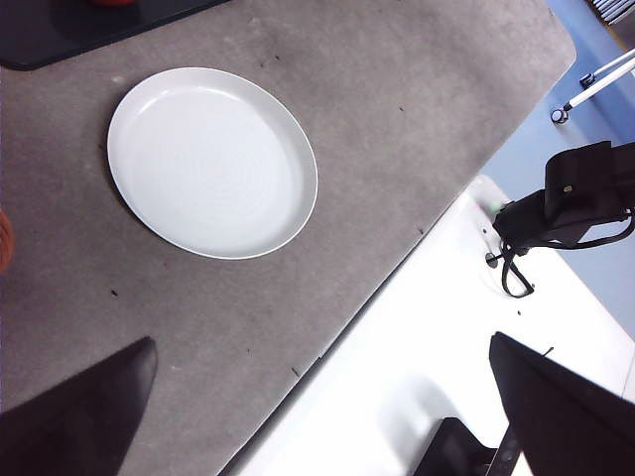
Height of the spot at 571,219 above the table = 11.8 cm
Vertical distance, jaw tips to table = 25.9 cm
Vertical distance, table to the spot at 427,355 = 0.0 cm
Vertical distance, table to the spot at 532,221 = 6.9 cm
